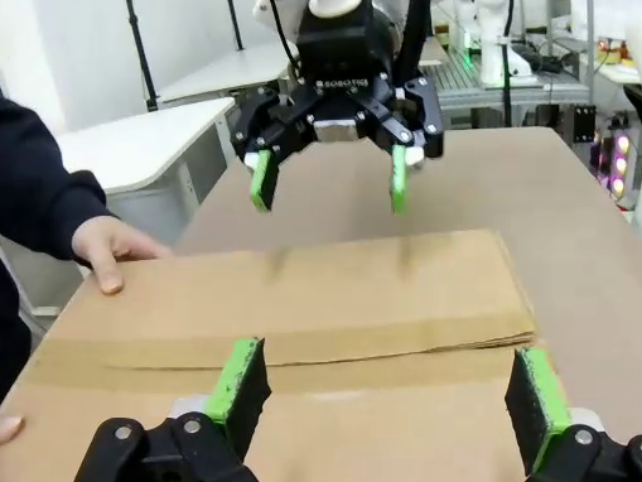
Estimate depth: the surface at (630, 159).
=> Around 1692 mm
Which is the more distant of the surface at (468, 422) and the surface at (416, 322)?
=> The surface at (416, 322)
In terms of depth, which comes first from the camera: the surface at (269, 167) or the surface at (536, 24)?
=> The surface at (269, 167)
Which is further off, the surface at (134, 46) or the surface at (62, 440)?
=> The surface at (134, 46)
